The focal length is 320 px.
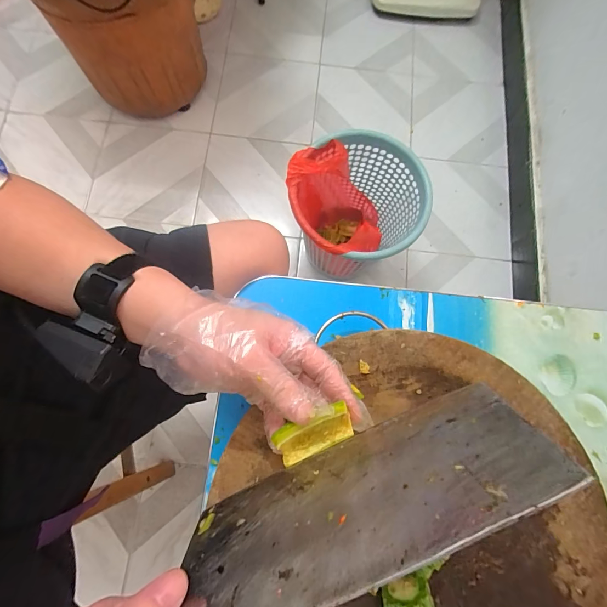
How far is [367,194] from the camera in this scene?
79.8 cm

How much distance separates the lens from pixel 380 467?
0.598 feet

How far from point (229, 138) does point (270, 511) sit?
1012mm

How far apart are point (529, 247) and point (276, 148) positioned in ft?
2.594

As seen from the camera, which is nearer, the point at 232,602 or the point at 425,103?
the point at 232,602

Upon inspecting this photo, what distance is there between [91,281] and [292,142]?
0.872 meters

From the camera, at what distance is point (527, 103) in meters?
0.889

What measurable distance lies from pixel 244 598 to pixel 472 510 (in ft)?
0.370

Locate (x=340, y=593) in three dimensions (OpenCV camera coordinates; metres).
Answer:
(0.015, 0.119, 0.134)

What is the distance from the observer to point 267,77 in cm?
103.5

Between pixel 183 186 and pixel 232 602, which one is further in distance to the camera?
pixel 183 186

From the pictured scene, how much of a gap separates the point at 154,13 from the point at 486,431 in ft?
3.269

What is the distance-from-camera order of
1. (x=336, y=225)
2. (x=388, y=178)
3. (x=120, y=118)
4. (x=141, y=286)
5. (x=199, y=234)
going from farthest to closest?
(x=120, y=118) > (x=336, y=225) > (x=388, y=178) > (x=199, y=234) > (x=141, y=286)

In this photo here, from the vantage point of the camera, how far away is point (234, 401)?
34.0cm

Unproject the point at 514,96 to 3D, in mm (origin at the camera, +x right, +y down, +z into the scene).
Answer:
(608, -599, 931)

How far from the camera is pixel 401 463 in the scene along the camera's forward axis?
177mm

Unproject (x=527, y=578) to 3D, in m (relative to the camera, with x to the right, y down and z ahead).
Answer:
(0.184, 0.225, 0.268)

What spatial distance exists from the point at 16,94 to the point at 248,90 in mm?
689

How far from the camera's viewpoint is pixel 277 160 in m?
0.986

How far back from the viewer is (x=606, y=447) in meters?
0.340

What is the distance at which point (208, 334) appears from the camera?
0.217 meters

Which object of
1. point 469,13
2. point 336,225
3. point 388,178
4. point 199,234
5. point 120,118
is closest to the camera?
point 199,234

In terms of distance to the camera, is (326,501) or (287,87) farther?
(287,87)
